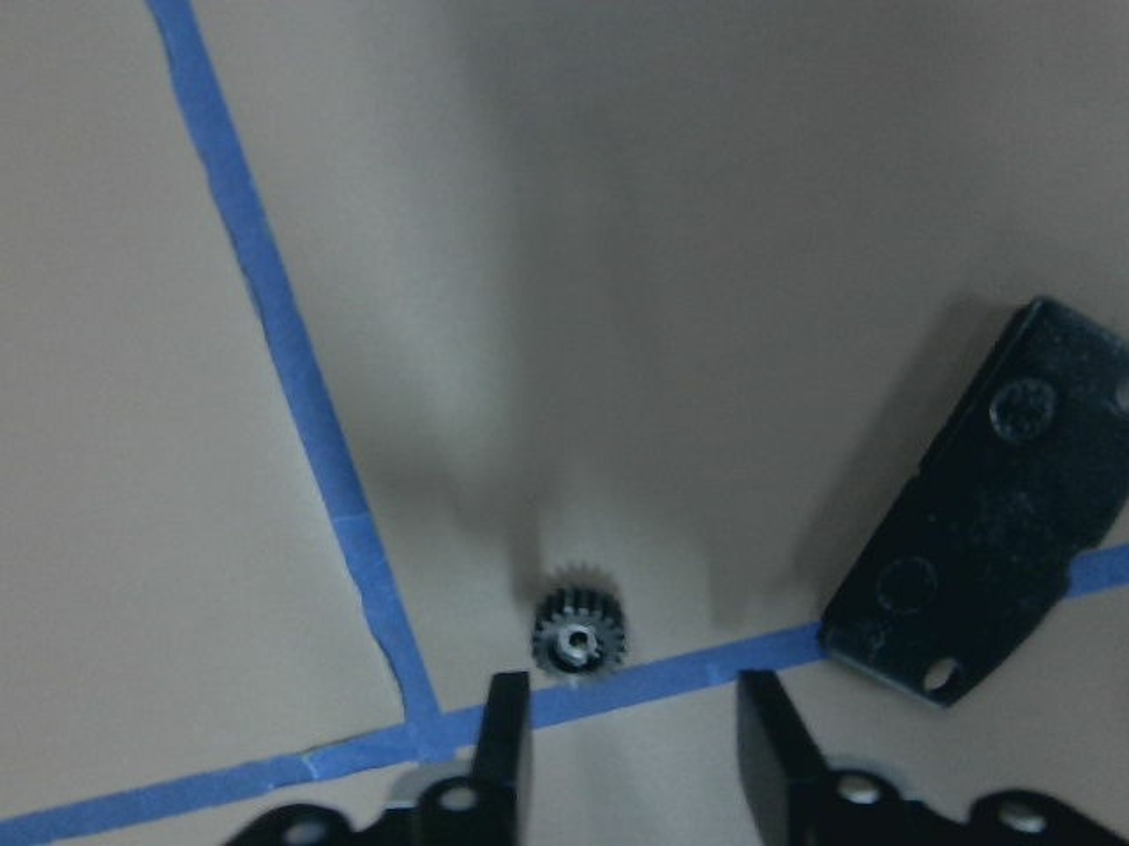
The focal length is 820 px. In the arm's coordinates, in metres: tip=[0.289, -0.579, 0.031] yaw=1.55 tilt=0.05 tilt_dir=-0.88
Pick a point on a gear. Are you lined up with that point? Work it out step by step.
Gear: pixel (577, 624)
Where the gripper would land: (628, 654)
Offset right in the picture ≈ -0.011 m
Offset up in the picture ≈ 0.009 m
Picture right, in the arm's axes = (cos(yaw), sin(yaw)) = (cos(1.55), sin(1.55)) = (0.021, 1.000)
Picture up, in the arm's axes = (-sin(yaw), cos(yaw)) = (-1.000, 0.021)
Move = offset right × picture right + offset up × picture up = -0.011 × (0.021, 1.000) + 0.009 × (-1.000, 0.021) = (-0.009, -0.011) m
Target = tip + move = (0.289, -0.579) + (-0.009, -0.011) = (0.280, -0.590) m
Length of the move = √((-0.009)² + (-0.011)²) = 0.014 m
Lined up (within 0.02 m)? 0.014 < 0.02, so yes
